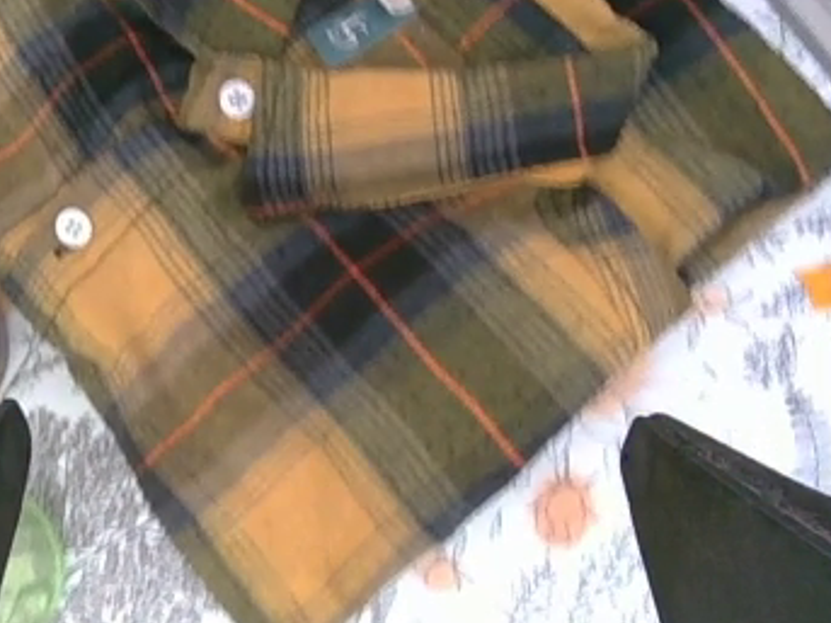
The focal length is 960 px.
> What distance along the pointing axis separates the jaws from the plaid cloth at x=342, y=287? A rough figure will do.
12 centimetres from the fingertips.
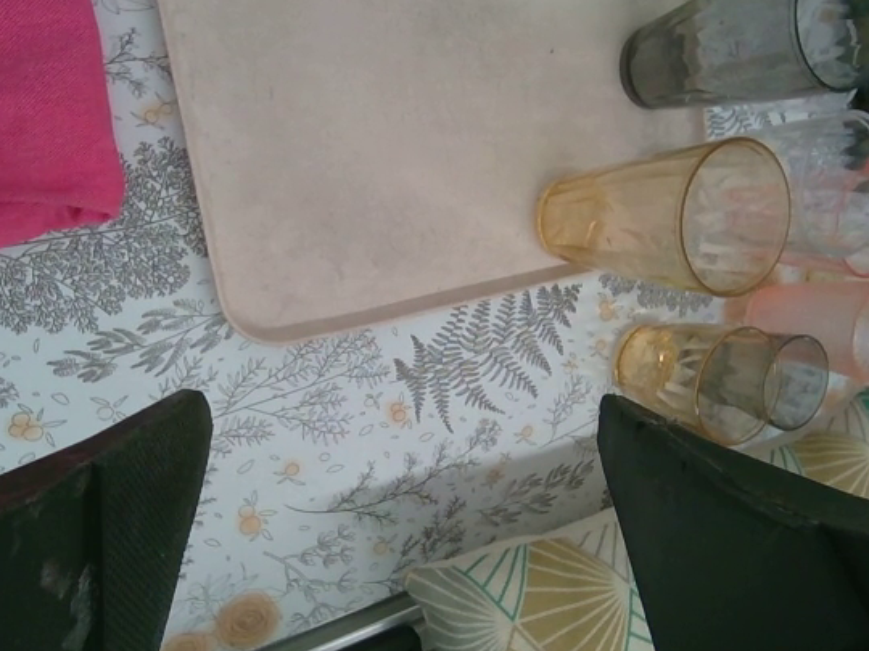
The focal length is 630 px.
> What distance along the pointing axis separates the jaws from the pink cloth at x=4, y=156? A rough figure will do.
16 centimetres from the fingertips.
